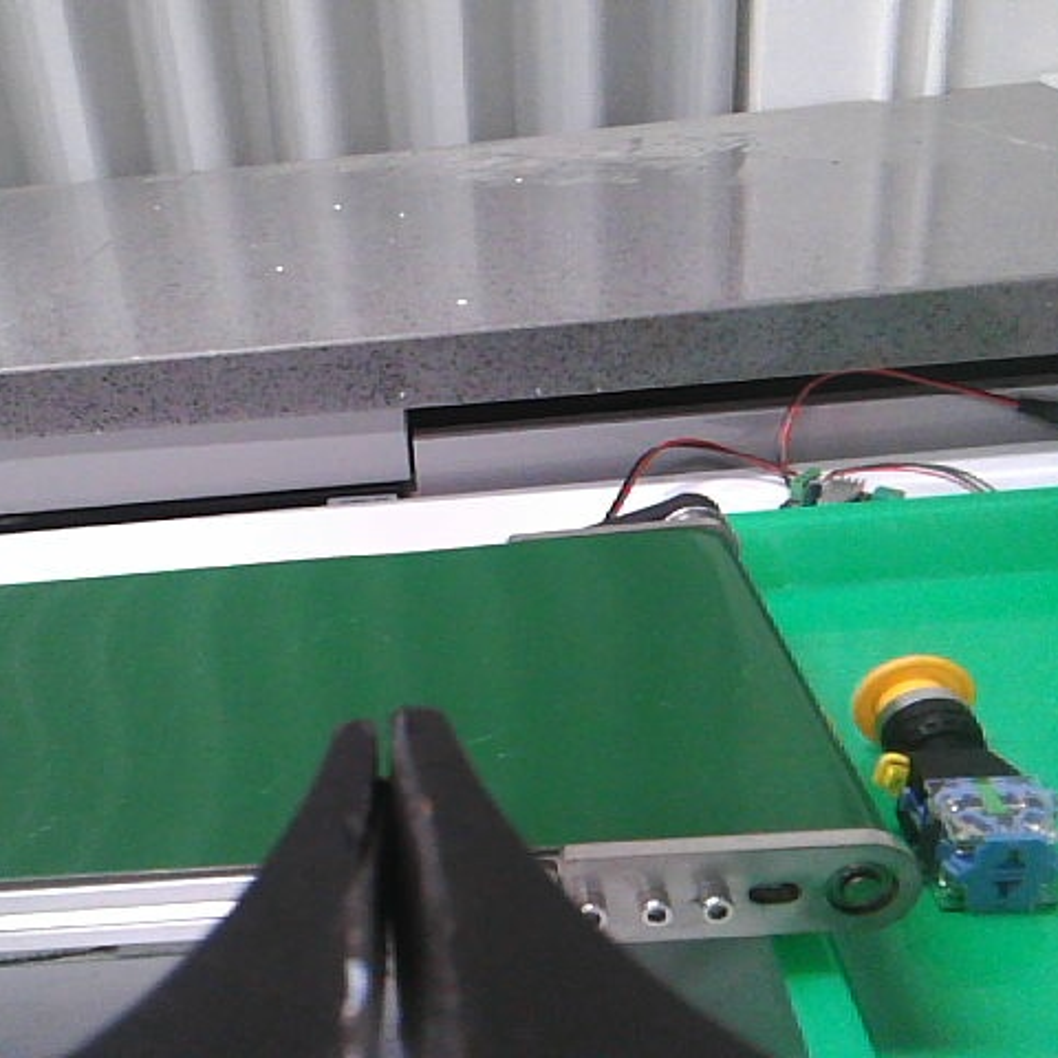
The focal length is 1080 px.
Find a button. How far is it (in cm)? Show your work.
Position in the image: (959, 779)
Opposite edges: (902, 657), (1029, 911)
Size in pixels = √((1029 − 902)² + (911 − 657)²) = 284 px
True size ≈ 8.4 cm
Depth = focal length × true size ÷ size in pixels = 1080 × 8.4 ÷ 284 = 31.9 cm
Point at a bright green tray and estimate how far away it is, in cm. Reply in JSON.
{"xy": [981, 574], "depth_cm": 45.7}
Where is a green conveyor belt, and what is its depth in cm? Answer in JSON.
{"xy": [232, 693], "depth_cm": 32.8}
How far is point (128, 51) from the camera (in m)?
1.001
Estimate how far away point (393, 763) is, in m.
0.101
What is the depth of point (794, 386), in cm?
56.4
